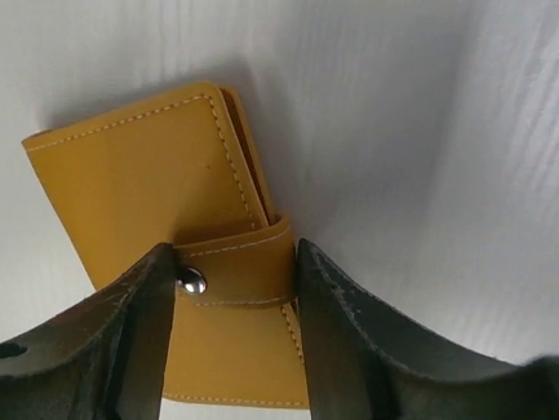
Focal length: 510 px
- Work out how far the point at <205, 14> is from the camera's viewpoint.
(1) 0.131 meters
(2) 0.087 meters
- 1
- In terms of distance from the camera, does the point at <22, 107> exceed the point at <248, 194>?
(1) Yes
(2) No
- 1
- Which is farther out, the point at <311, 27> or the point at <294, 186>?
(1) the point at <294, 186>
(2) the point at <311, 27>
- 1
- Range to the point at <105, 138>?
(1) 0.142 meters
(2) 0.088 meters
(3) 0.370 meters
(4) 0.229 meters
- 1
- Is it more than 0.07 meters from the camera to the point at <235, 239>?
(1) Yes
(2) No
- 1
- Determine the distance from the point at <311, 27> to the point at <105, 138>.
(1) 0.136 meters
(2) 0.015 meters
(3) 0.032 meters
(4) 0.066 meters
- 4
- The point at <248, 194> and the point at <22, 107>: distance?
(1) 0.090 meters
(2) 0.064 meters
- 1
